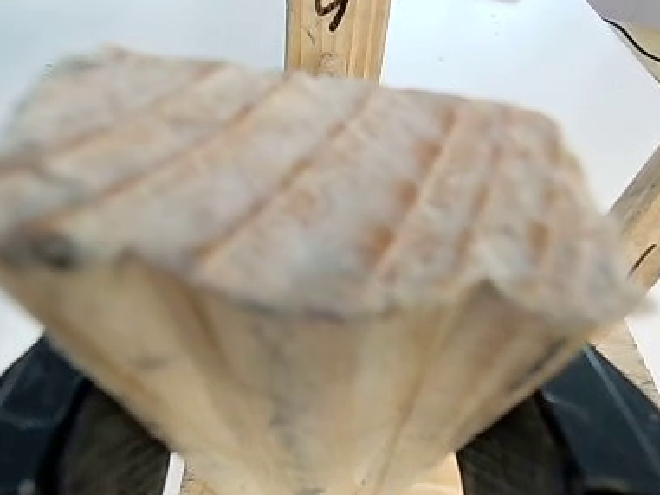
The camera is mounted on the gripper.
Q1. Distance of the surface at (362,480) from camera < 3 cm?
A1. No.

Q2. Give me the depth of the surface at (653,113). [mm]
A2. 513 mm.

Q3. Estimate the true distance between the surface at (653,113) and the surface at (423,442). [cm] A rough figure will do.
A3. 55 cm.

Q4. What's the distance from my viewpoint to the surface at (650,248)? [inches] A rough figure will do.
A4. 9 in.

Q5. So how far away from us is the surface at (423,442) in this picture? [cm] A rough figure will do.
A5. 7 cm.

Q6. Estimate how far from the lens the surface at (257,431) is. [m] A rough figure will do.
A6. 0.06 m.

